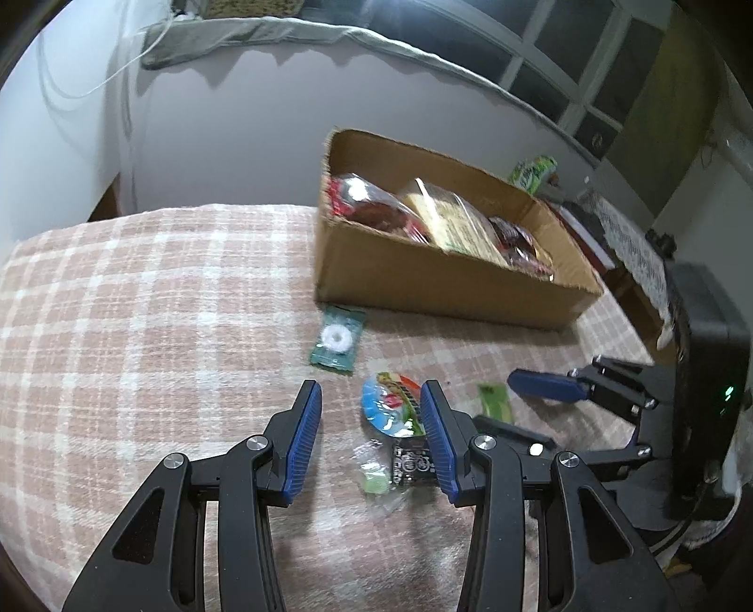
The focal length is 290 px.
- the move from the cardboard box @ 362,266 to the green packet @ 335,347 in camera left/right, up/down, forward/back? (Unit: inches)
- 0.6 inches to the left, then 1.8 inches down, then 0.2 inches forward
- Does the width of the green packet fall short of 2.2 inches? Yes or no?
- yes
